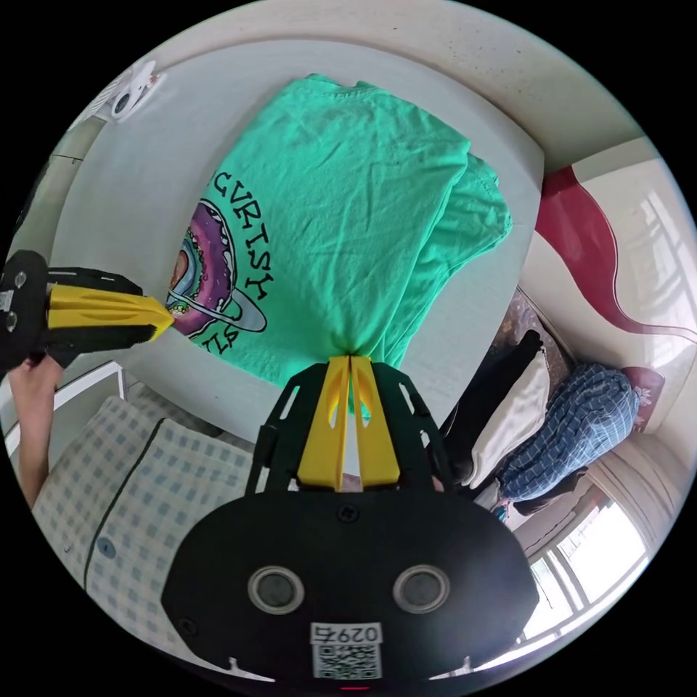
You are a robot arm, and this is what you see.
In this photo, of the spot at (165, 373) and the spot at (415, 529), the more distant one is the spot at (165, 373).
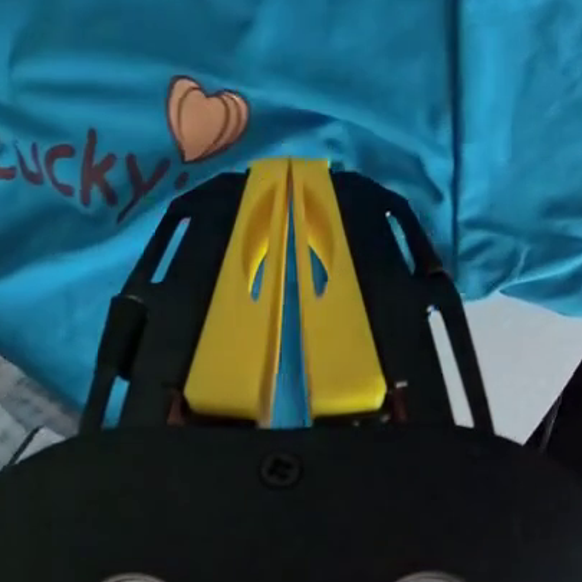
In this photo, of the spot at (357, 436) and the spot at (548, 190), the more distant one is the spot at (548, 190).
